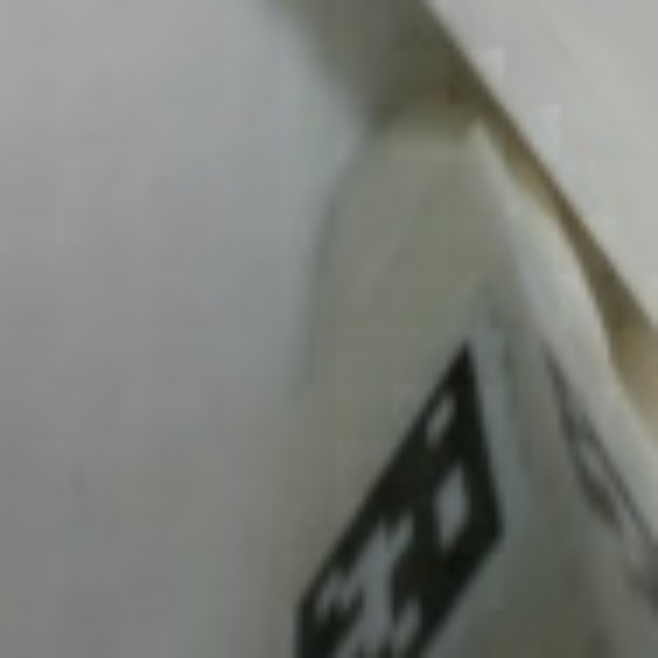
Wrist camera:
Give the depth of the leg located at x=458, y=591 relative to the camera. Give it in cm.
It's about 7.7 cm away.
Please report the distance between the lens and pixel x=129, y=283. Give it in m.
0.143 m, roughly.
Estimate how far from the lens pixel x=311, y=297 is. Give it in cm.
Looks like 14.3 cm.
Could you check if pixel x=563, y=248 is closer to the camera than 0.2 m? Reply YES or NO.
YES
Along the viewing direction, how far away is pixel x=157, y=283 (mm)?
About 143 mm from the camera.
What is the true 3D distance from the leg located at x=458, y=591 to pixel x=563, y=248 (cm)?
Somewhere around 4.5 cm.
